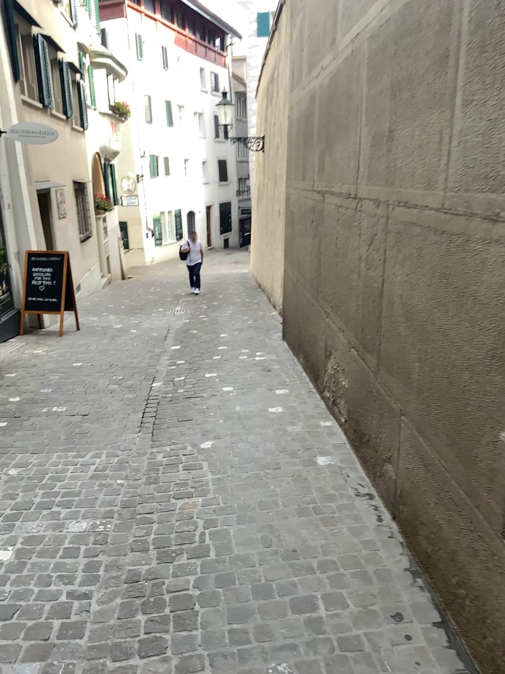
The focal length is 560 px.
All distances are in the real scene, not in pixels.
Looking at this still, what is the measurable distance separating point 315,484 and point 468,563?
4.38 feet

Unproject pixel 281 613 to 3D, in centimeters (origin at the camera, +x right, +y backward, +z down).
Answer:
(11, -209, 106)

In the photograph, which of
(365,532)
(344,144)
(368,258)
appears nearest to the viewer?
(365,532)

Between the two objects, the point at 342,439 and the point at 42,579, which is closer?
the point at 42,579

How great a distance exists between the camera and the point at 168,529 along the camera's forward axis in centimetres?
271

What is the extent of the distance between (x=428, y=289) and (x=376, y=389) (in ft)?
3.02

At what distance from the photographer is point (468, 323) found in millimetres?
1823

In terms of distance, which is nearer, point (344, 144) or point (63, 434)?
point (344, 144)

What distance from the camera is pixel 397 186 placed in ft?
8.27

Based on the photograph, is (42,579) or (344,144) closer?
(42,579)

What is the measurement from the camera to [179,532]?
2686 mm

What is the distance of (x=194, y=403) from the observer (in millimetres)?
4586

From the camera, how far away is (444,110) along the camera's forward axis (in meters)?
1.98

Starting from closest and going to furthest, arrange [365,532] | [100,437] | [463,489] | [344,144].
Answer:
[463,489], [365,532], [344,144], [100,437]

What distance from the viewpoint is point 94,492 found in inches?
122

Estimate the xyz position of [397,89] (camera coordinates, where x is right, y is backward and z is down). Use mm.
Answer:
(653, -2510, -1074)

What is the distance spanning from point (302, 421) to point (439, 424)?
2074 millimetres

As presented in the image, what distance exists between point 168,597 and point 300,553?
60 centimetres

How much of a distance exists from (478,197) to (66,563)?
2212 millimetres

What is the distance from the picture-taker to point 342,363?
148 inches

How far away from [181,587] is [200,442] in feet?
4.97

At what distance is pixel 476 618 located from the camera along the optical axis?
176 cm

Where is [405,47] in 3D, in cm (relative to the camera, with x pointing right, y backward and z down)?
(66, -240, -121)
